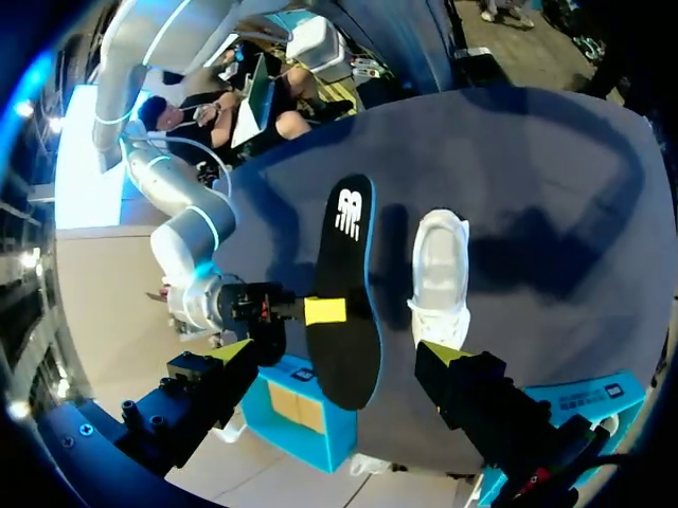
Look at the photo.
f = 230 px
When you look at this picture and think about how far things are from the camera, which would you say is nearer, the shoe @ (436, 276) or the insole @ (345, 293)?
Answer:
The insole is the nearer one.
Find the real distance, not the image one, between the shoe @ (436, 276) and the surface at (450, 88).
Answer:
Just about 830 mm.
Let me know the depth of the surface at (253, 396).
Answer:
That's 641 mm.
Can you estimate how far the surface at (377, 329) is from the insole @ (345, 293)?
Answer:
Just about 48 mm.
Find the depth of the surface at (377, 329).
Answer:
About 200 mm from the camera.
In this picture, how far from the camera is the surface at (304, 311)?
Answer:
Roughly 219 mm.
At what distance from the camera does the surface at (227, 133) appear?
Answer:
About 982 mm from the camera.
